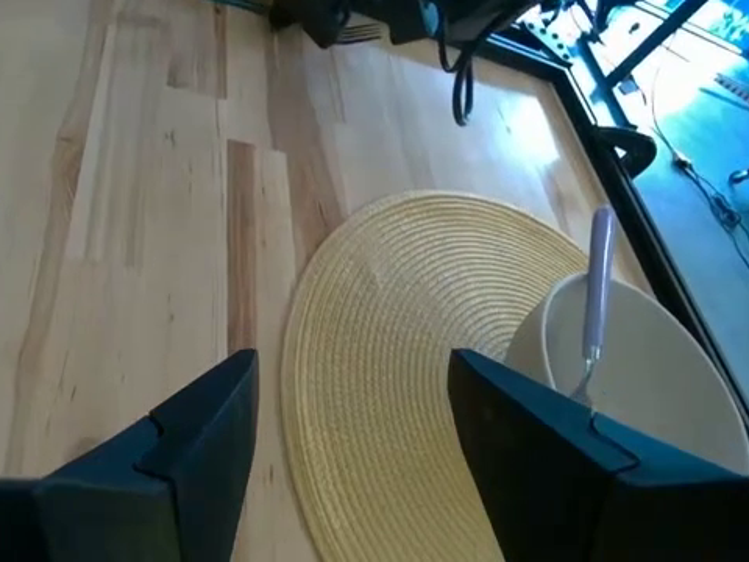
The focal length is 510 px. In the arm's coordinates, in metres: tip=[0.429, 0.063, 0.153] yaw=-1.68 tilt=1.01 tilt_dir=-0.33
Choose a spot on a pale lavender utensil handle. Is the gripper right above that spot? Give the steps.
Pale lavender utensil handle: at (604, 231)
Going straight down, the gripper lands at: (220, 510)
Gap right in the picture ≈ 0.185 m
Gap up in the picture ≈ 0.142 m
Picture right, in the arm's axes = (cos(yaw), sin(yaw)) = (cos(-1.68), sin(-1.68)) = (-0.109, -0.994)
Picture up, in the arm's axes = (-sin(yaw), cos(yaw)) = (0.994, -0.109)
Move = gap right × picture right + gap up × picture up = 0.185 × (-0.109, -0.994) + 0.142 × (0.994, -0.109) = (0.121, -0.199) m
Target = tip + move = (0.429, 0.063) + (0.121, -0.199) = (0.550, -0.136) m
Length of the move = √(0.121² + (-0.199)²) = 0.233 m
Lined up (within 0.02 m)? 0.233 ≥ 0.02, so no
